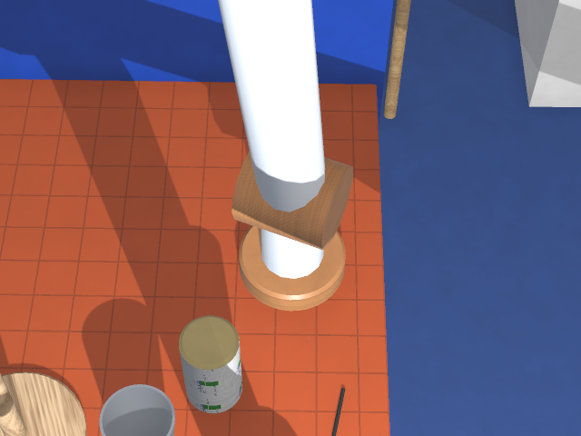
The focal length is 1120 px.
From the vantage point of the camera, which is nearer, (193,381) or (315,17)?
(193,381)

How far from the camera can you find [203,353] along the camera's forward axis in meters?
1.21

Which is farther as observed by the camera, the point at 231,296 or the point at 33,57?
the point at 33,57

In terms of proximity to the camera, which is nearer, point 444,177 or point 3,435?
point 3,435

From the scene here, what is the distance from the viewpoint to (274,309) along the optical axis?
1.38 metres

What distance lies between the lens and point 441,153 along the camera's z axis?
2.53m

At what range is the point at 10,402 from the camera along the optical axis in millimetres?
1199

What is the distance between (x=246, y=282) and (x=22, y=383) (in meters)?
0.29

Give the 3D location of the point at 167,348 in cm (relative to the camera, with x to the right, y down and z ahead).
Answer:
(-14.8, 15.7, 135.1)

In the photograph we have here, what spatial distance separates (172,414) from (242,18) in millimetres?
472

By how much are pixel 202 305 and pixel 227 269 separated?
6.0 cm

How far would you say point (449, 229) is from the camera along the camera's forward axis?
95.18 inches

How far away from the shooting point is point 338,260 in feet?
4.53

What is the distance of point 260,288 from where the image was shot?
4.465 ft

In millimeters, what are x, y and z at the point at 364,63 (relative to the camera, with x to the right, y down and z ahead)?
(102, -213, 1549)

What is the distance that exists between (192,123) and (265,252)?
277mm

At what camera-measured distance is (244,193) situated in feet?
4.09
